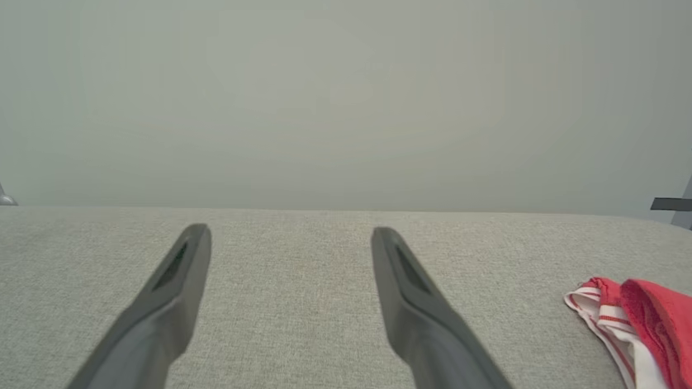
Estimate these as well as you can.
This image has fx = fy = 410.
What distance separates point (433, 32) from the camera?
551 mm.

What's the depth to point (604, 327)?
287 mm.

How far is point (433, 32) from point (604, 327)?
399 mm.

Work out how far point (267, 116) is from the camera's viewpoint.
614 mm.

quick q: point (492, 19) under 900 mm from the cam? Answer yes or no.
Yes.

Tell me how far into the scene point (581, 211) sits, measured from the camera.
658 mm.

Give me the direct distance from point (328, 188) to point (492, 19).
321 mm.

